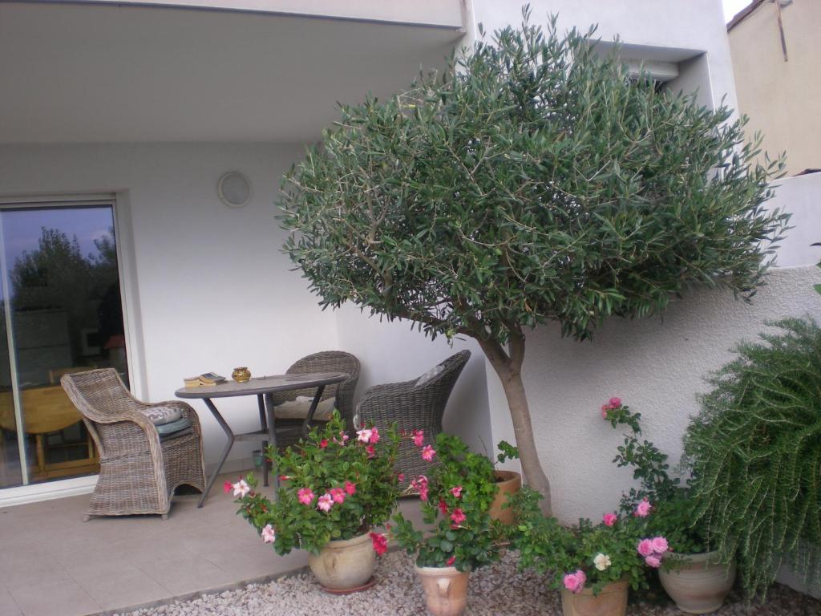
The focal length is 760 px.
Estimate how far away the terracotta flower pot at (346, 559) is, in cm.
317.4
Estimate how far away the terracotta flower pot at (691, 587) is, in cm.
275.0
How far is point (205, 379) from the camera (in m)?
5.102
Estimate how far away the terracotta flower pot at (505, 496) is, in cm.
365.4
